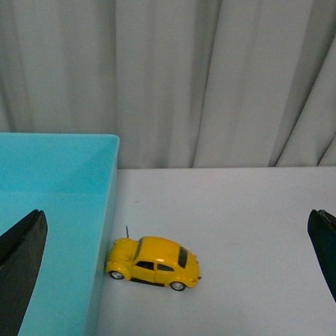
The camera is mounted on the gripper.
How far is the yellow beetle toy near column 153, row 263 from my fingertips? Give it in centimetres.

27.2

